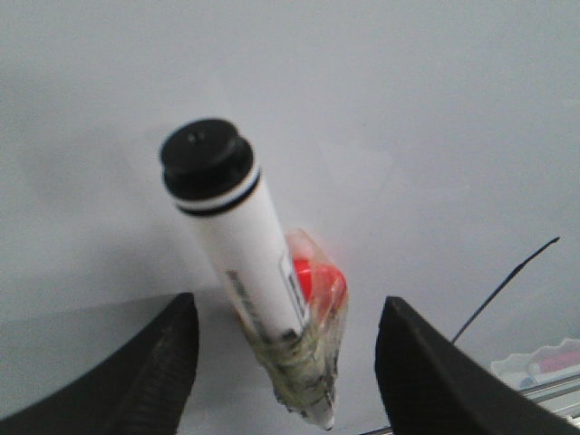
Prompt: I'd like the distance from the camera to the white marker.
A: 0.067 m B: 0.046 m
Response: A: 0.067 m

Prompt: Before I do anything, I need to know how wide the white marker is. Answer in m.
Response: 0.014 m.

